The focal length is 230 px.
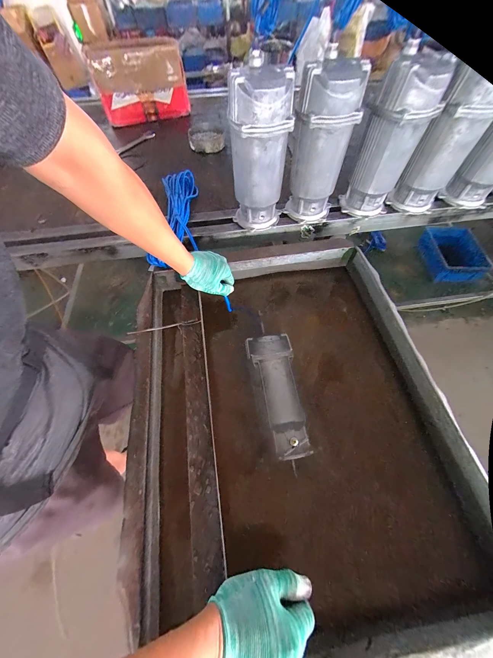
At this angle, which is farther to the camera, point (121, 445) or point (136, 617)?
point (121, 445)

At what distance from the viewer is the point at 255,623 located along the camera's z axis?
244mm

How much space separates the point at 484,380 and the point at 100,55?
231.1cm

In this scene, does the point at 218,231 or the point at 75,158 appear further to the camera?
the point at 218,231

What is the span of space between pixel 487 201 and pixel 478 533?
34.31 inches

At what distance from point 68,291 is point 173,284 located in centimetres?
93.1

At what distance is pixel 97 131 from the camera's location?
0.850 ft

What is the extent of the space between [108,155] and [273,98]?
0.340 m

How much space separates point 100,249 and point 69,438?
50.6cm

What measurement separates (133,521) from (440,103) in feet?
3.190

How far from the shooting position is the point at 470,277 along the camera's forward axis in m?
1.590

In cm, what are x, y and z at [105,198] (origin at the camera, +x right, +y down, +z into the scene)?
(-18.4, -17.0, 29.7)

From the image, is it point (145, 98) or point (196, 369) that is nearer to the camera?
point (196, 369)

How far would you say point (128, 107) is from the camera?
93.6cm

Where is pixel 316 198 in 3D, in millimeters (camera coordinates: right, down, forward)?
(187, -346, 605)

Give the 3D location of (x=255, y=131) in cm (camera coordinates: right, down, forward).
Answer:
(1.7, -38.6, 44.4)

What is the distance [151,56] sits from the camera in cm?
86.5

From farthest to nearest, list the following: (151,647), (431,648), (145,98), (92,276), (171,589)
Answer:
(92,276), (145,98), (171,589), (431,648), (151,647)

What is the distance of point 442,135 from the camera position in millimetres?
521

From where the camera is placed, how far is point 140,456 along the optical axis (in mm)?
400

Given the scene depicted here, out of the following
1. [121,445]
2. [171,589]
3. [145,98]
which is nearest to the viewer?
[171,589]

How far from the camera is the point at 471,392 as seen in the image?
4.069 feet

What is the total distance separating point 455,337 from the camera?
54.64 inches
